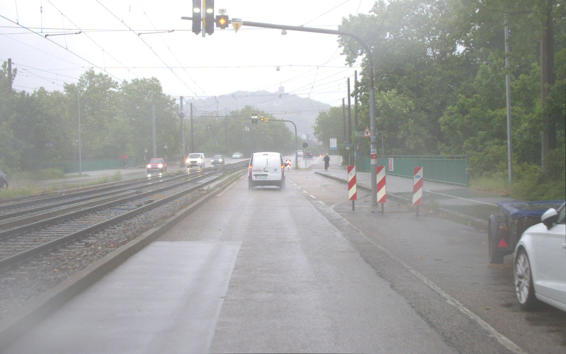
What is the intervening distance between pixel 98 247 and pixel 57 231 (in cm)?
507

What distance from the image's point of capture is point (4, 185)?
36.1 metres

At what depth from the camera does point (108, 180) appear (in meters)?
60.7

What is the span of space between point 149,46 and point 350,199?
25.7 feet

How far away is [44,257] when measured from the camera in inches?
590

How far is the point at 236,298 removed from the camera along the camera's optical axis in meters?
10.7

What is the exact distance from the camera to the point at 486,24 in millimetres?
30600

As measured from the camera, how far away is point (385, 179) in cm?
2754

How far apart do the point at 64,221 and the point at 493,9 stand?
14.1 metres

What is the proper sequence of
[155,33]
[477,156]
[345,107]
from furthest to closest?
[477,156] > [155,33] > [345,107]

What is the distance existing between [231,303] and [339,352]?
9.10 feet

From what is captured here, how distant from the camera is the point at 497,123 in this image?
4748 centimetres

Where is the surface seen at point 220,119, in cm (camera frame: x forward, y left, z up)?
(3135, 187, 166)

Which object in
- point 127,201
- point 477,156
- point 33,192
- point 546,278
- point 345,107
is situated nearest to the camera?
point 546,278

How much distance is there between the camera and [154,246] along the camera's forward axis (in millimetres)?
16564

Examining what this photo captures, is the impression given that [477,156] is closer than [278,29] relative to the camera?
No

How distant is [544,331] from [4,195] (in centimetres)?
2834

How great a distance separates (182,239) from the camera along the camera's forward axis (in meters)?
18.1

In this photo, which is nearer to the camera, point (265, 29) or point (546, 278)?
point (546, 278)

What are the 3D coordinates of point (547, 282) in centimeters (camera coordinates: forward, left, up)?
(960, -253, -103)

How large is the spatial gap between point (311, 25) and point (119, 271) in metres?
19.4

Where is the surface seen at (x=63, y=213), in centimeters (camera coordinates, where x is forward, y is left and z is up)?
(2712, 584, -107)

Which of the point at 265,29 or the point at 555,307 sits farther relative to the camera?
the point at 265,29
